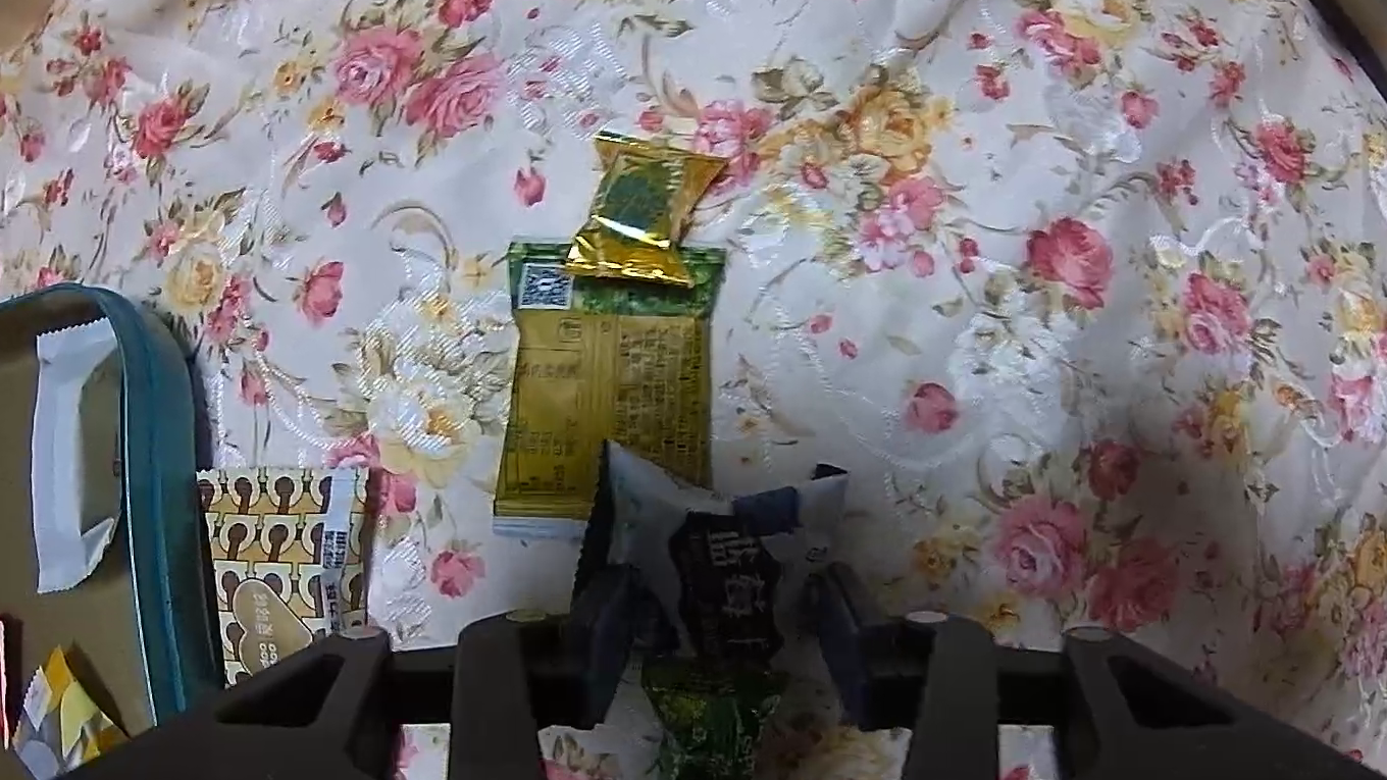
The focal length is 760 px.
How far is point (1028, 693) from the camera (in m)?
0.091
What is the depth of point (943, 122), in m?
0.190
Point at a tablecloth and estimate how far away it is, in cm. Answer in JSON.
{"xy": [922, 45], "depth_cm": 18.7}
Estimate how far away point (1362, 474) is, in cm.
18.7
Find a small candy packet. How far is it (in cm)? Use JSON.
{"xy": [645, 212], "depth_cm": 16.7}
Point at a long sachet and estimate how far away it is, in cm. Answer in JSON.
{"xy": [608, 392], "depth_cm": 17.2}
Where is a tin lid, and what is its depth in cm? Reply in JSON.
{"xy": [173, 454], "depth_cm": 16.0}
